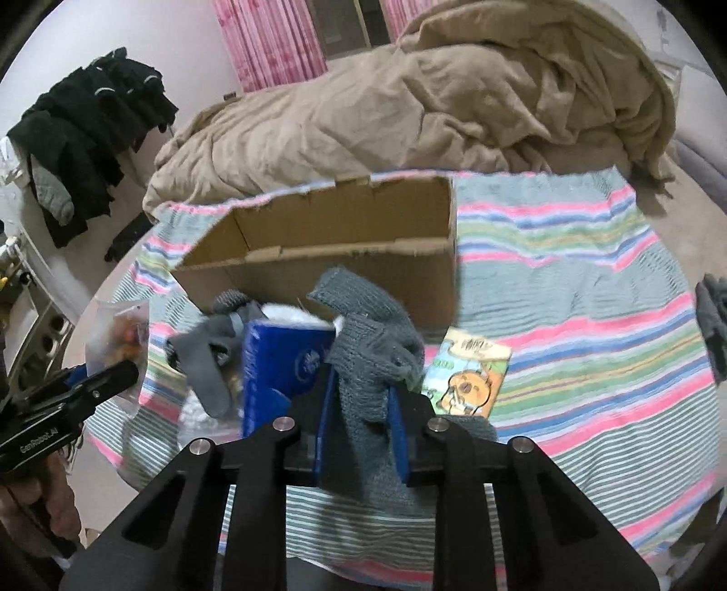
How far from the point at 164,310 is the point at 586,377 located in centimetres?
42.5

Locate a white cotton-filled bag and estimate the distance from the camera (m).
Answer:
[199, 409], 0.153 m

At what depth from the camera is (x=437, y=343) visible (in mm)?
194

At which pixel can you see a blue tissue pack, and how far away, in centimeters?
(282, 363), 13.6 centimeters

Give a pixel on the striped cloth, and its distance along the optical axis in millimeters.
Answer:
[567, 318], 170 millimeters

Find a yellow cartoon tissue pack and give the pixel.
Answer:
(468, 377)

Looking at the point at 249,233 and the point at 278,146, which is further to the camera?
the point at 278,146

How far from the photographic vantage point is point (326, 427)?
0.263 feet

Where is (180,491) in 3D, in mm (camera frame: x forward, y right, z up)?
(47, -45, -49)

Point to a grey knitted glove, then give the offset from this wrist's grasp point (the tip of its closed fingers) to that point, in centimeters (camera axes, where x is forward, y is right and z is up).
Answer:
(373, 358), offset (-2.6, 0.4, 1.4)

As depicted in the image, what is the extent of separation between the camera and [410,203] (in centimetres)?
25.0

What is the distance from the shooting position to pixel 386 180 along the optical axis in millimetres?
245

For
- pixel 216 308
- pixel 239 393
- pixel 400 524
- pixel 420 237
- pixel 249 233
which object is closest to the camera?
pixel 400 524

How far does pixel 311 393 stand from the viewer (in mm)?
91

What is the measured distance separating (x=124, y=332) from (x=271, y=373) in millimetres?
136

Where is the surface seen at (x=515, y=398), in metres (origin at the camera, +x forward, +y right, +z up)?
(0.150, 0.098, -0.063)

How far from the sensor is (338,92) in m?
0.370

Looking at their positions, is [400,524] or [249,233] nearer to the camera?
[400,524]

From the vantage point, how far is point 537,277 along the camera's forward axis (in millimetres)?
207

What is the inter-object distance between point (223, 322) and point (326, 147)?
0.326 meters

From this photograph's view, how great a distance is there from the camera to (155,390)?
0.683 feet

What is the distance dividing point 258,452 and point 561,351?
19.1 centimetres

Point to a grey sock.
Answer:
[204, 358]
